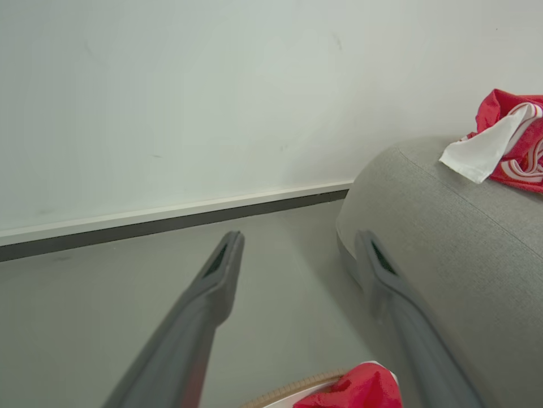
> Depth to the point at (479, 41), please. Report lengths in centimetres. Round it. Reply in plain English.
I'd say 70 centimeters.
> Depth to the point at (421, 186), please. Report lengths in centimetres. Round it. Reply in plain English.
I'd say 42 centimeters.
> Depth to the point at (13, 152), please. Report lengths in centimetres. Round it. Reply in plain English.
I'd say 43 centimeters.
